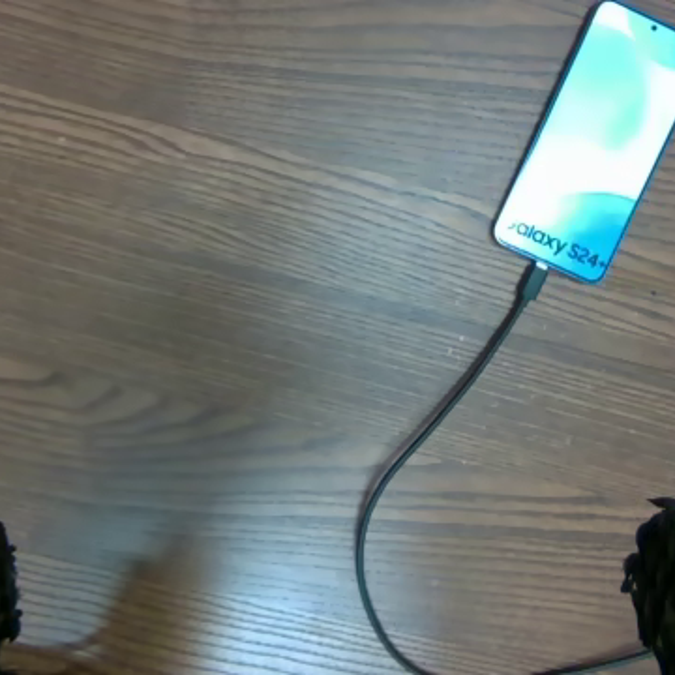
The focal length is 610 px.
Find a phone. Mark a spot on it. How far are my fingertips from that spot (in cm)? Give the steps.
Where the fingertips would meet: pixel (301, 554), depth ≈ 9.5 cm
Phone: pixel (636, 64), depth ≈ 36.1 cm
Ahead = object depth - fingertip depth = 36.1 - 9.5 = 26.6 cm
Right of the fingertips ≈ 19.8 cm
Down from the fingertips ≈ -19.8 cm
Straight-line distance = sqrt(ahead^2 + right^2 + down^2) = sqrt(26.6^2 + 19.8^2 + (-19.8)^2) = 38.6 cm
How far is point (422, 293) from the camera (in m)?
0.380
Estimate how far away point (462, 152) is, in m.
0.372
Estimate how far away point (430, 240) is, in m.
0.377
